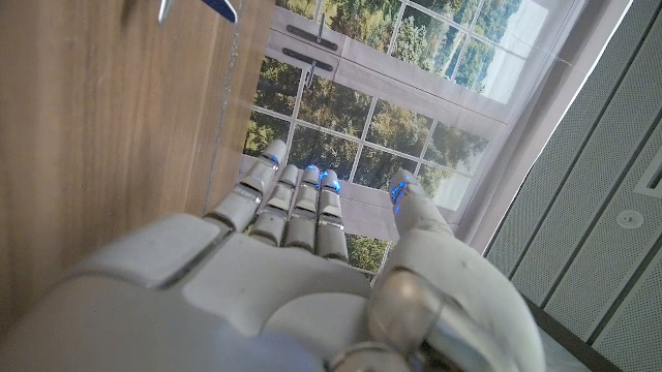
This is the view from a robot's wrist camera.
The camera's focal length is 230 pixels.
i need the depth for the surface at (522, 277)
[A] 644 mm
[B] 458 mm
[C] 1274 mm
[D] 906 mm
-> [C]
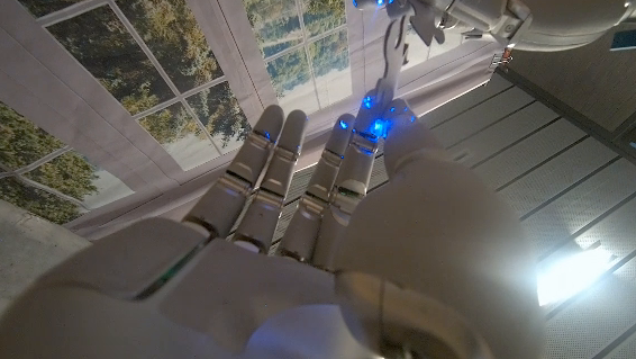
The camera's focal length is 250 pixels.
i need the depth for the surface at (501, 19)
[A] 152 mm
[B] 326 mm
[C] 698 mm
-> [A]
